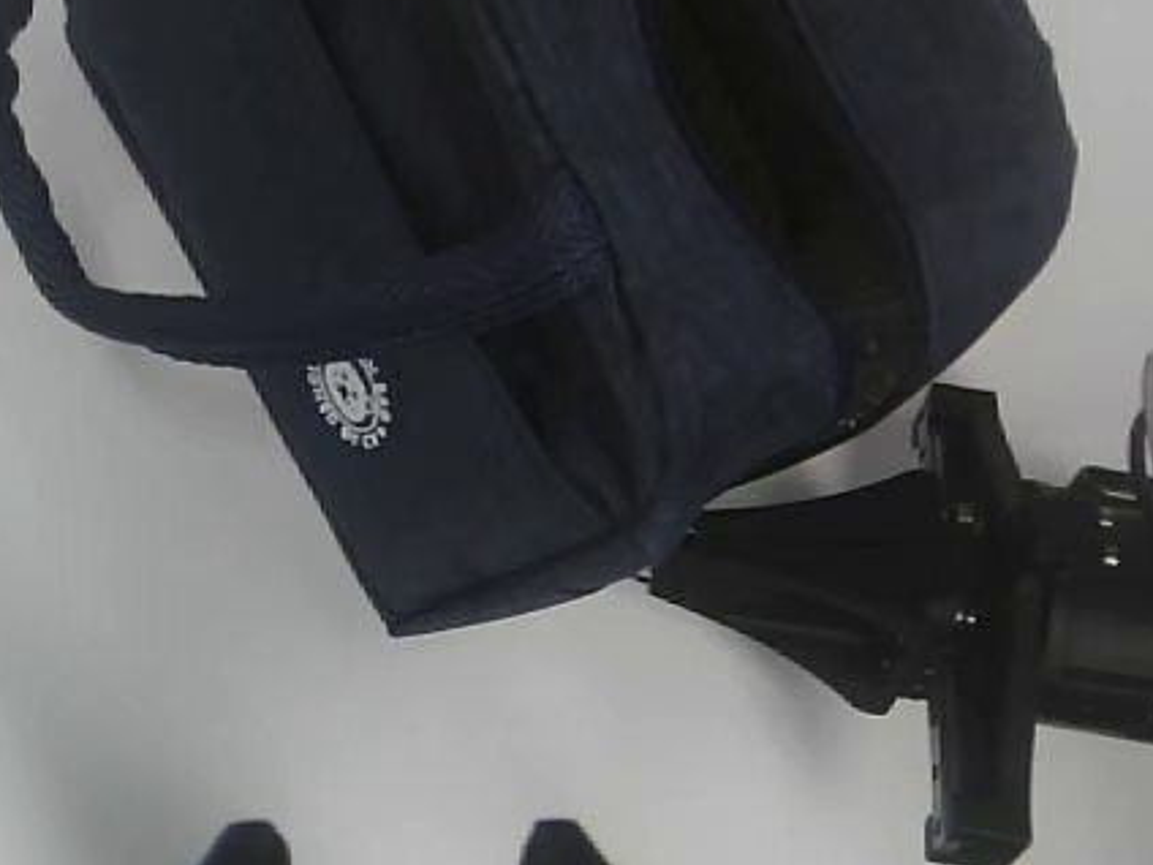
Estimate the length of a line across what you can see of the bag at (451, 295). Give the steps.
Physical span ≈ 20.7 cm
Edges: (44, 295), (1015, 295)
Apparent span = 1015 - 44 = 971 px
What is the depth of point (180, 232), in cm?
39.9
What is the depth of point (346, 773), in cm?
40.8
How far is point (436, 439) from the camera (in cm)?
32.8
